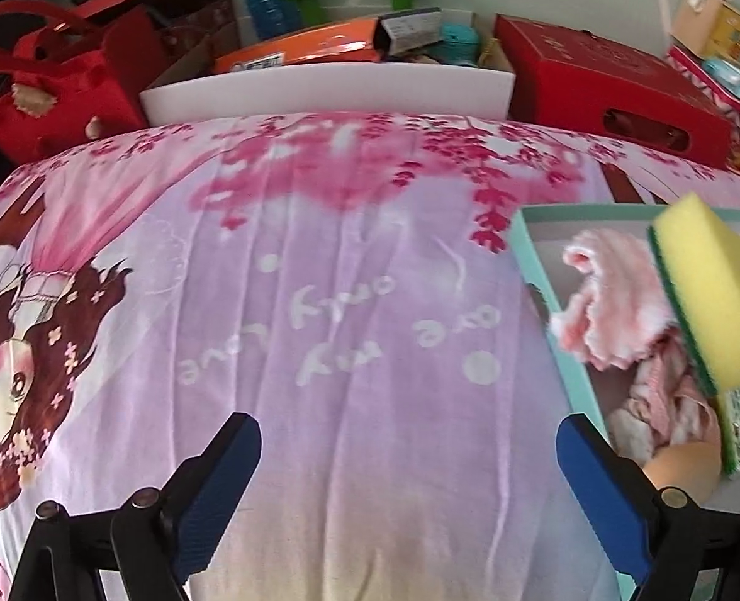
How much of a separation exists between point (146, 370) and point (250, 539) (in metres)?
0.10

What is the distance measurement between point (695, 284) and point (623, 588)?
135 mm

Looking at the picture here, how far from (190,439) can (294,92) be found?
12.83 inches

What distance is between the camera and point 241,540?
13.6 cm

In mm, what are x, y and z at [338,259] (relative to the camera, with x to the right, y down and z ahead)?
(-18, -24, 226)

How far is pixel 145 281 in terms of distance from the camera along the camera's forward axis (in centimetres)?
22.0

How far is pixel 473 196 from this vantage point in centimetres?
25.5

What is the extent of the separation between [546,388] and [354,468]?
0.10 meters

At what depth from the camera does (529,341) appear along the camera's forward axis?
190 millimetres

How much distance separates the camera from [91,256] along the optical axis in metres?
0.24

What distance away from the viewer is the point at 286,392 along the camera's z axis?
178mm

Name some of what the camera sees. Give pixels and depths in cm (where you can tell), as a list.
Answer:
- white board (333, 90): 33.9 cm
- red bag (31, 87)
- pink cartoon bedsheet (345, 320): 20.2 cm
- pink cloth (616, 307): 13.7 cm

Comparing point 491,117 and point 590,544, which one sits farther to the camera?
point 491,117

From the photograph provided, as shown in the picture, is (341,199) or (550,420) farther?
(341,199)

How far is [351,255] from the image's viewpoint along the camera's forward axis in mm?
227

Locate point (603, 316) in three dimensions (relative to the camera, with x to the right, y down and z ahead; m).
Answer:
(0.094, 0.006, 0.136)

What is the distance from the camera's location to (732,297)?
8.5cm
